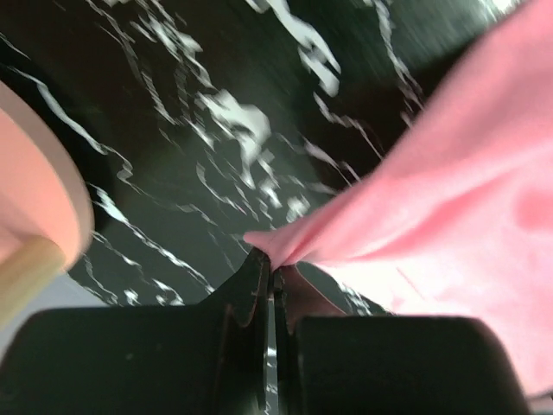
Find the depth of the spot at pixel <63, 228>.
223 mm
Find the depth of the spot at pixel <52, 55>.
184 mm
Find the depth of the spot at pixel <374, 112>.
167 mm
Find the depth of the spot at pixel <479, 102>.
149 mm
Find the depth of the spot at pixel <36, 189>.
206 mm
